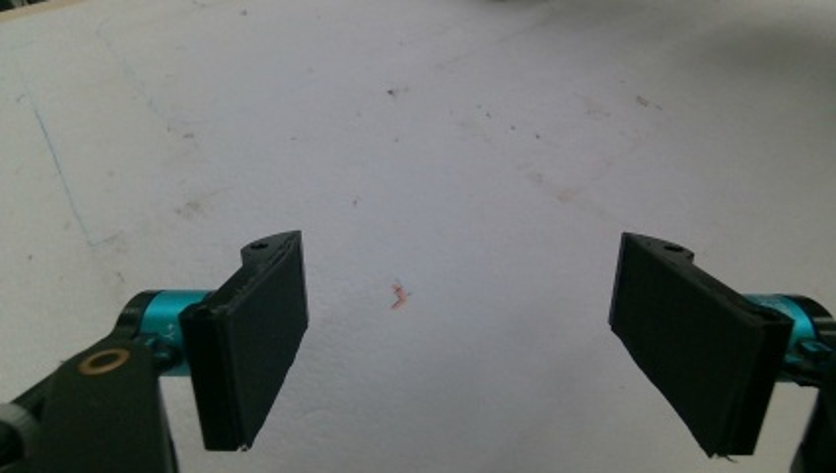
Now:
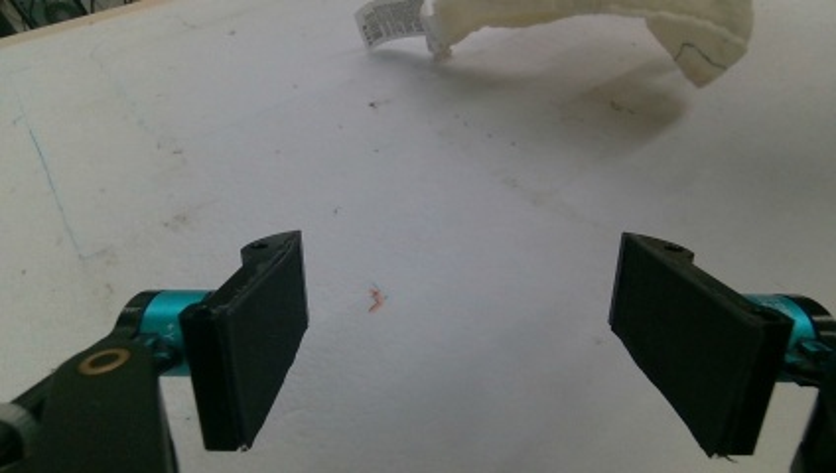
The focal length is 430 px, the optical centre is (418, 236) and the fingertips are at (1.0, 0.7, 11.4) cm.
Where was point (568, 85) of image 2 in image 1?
[594, 77]
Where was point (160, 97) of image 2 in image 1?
[170, 78]
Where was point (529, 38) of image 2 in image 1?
[556, 23]
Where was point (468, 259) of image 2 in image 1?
[493, 255]
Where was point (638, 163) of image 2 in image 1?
[667, 160]
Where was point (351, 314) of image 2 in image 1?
[374, 311]
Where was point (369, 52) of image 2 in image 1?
[386, 38]
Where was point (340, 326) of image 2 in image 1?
[361, 323]
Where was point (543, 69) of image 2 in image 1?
[567, 60]
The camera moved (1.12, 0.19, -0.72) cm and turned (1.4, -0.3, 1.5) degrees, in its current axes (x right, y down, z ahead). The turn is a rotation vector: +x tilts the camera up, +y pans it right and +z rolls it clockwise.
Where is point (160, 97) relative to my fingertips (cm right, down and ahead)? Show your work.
In image 1: (170, 78)
Lens distortion: small
With the camera's turn undone = (170, 78) rotated by (-1.4, 0.3, -1.5) degrees = (171, 97)
Shift in x = 171 - 160 = 11 px
Pixels from centre = 171 - 418 = -247 px
Depth = (focal length * move right - pixels from centre * move ahead) / shift = (430 * 1.12 - (-247) * (-0.72)) / 11 = (481.6 - 177.84) / 11 = 303.76 / 11 = 27.6 cm
Right of the camera ≈ -16.7 cm
Down from the camera ≈ -9.0 cm
Offset = (right, down, depth) - fingertips = (-16.7, -9.0, 27.6) - (1.0, 0.7, 11.4) = (-17.7, -9.7, 16.2) cm
Between the fingers? no
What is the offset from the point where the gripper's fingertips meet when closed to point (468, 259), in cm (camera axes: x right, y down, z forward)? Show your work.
In image 1: (493, 255)
Lens distortion: small
With the camera's turn undone = (493, 255) rotated by (-1.4, 0.3, -1.5) degrees = (496, 264)
Shift in x = 496 - 468 = 28 px
Pixels from centre = 496 - 418 = 78 px
Depth = (focal length * move right - pixels from centre * move ahead) / shift = (430 * 1.12 - 78 * (-0.72)) / 28 = (481.6 - (-56.16)) / 28 = 537.76 / 28 = 19.2 cm
Right of the camera = (x - centre x) * depth / focal length = (468 - 418) * 19.2 / 430 = 2.2 cm
Down from the camera = (y - centre y) * depth / focal length = (259 - 236) * 19.2 / 430 = 1.0 cm
Offset = (right, down, depth) - fingertips = (2.2, 1.0, 19.2) - (1.0, 0.7, 11.4) = (1.2, 0.3, 7.8) cm
Between the fingers? no
